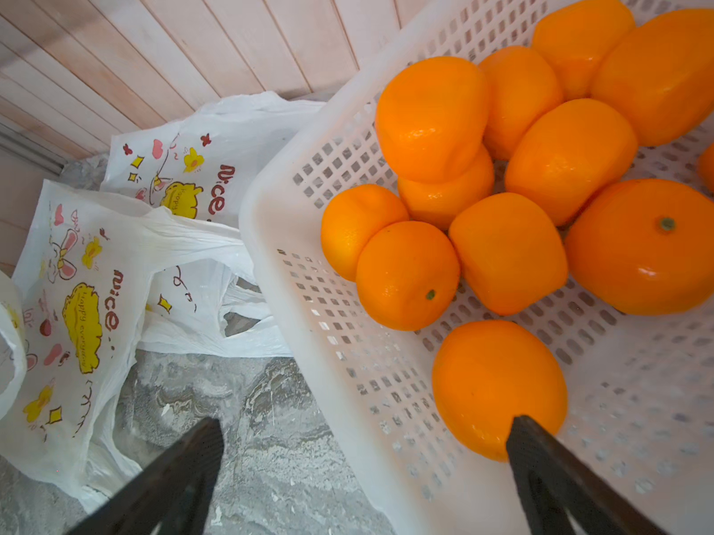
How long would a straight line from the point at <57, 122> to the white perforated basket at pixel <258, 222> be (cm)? 60.1 cm
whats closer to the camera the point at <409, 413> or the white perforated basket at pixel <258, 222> the point at <409, 413>
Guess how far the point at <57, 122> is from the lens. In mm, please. 542 mm
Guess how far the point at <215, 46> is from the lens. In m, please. 0.390 m
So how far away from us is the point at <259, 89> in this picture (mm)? 439 mm
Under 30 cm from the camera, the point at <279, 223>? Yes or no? yes
